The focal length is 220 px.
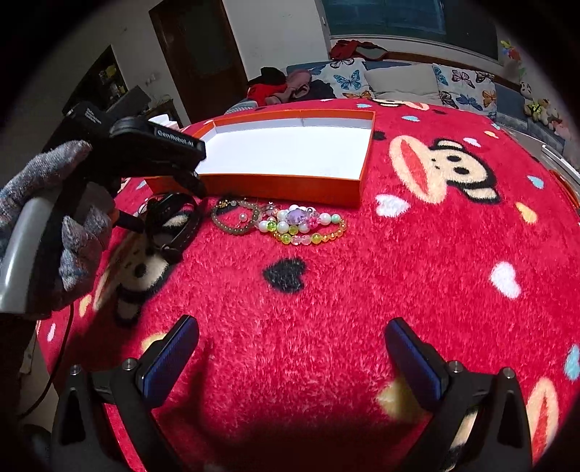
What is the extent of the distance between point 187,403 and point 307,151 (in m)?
0.282

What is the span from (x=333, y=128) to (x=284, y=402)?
33.7cm

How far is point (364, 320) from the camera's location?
0.119m

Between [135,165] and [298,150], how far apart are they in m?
0.197

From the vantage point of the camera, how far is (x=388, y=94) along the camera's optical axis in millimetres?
1239

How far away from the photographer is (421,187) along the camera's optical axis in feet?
0.606

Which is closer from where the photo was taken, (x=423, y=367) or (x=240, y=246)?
(x=423, y=367)

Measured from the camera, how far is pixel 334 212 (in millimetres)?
184

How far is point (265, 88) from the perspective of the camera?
1.226m

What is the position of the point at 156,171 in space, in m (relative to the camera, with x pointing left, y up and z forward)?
(0.119, 0.070, 0.162)

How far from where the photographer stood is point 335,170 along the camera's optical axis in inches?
8.80

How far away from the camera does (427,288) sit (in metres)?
0.120

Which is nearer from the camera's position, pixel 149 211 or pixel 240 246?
pixel 240 246

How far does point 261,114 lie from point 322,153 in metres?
0.164

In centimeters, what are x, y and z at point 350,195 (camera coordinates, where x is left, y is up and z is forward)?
(-4.9, 4.6, 17.6)

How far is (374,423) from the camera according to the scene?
0.080m

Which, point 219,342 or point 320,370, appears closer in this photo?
point 320,370
